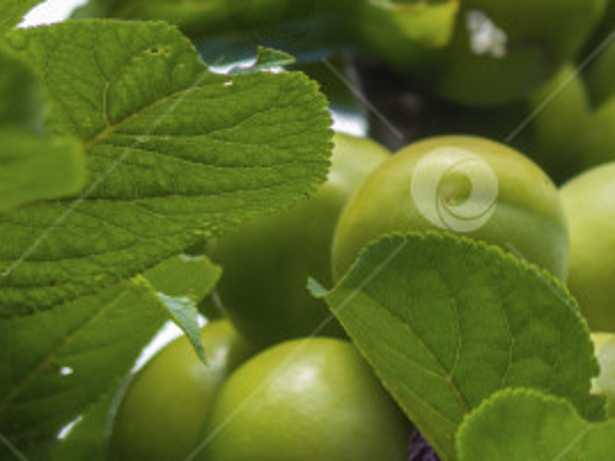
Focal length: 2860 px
Q: Depth reading at the yellowish green plum at column 173, row 439? Answer in a sentence.
A: The yellowish green plum at column 173, row 439 sits about 42.0 centimeters away.
Q: Depth of the green plum at column 457, row 200 from the viewer? Answer in a sentence.
A: I'd estimate 38.9 centimeters.
